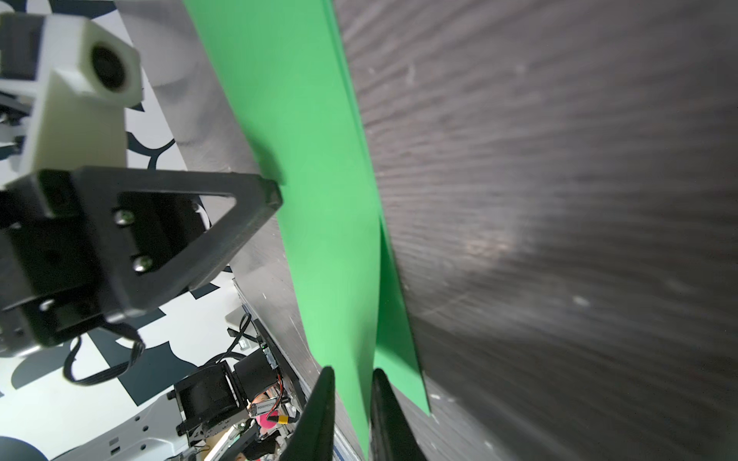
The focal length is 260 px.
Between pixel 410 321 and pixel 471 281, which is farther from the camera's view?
pixel 410 321

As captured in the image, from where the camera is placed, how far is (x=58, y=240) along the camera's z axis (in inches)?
4.11

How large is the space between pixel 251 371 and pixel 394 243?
16.97 inches

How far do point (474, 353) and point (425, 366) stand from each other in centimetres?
2.7

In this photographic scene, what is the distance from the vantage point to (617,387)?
0.045 metres

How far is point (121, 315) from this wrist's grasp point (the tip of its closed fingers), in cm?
10.4

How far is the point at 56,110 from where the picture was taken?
0.119m

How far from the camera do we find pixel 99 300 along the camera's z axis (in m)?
0.114

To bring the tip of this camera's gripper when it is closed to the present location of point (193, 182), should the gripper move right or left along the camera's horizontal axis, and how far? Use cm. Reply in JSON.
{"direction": "left", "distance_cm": 7.4}

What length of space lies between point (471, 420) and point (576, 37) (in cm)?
9.4

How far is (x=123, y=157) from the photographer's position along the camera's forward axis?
14.9 cm

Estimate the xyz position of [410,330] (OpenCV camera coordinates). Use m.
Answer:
(0.020, 0.032, 0.090)

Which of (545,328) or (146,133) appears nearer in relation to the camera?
(545,328)

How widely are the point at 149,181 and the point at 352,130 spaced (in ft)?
0.341

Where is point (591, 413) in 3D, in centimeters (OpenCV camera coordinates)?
(4.6, 3.3, 5.0)

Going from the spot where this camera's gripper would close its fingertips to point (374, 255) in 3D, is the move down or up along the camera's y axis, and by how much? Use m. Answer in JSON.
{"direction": "up", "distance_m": 0.043}

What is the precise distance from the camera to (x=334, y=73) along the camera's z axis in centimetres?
6.5

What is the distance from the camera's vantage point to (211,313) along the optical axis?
2.183 feet

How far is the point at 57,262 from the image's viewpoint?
0.340ft

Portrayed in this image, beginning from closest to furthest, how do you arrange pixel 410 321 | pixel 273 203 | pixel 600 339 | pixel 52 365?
1. pixel 600 339
2. pixel 410 321
3. pixel 273 203
4. pixel 52 365

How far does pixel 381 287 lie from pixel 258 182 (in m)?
0.075

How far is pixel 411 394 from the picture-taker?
0.109 m

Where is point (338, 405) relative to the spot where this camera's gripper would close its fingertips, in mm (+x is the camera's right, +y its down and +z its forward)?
(-12, 91, 131)

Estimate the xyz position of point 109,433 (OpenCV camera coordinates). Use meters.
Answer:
(-0.306, 0.236, 0.322)

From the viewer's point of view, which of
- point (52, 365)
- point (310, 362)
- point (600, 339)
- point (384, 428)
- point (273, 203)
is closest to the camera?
point (600, 339)

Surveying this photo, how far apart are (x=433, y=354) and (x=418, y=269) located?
0.099 ft

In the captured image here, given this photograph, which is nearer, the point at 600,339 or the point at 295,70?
the point at 600,339
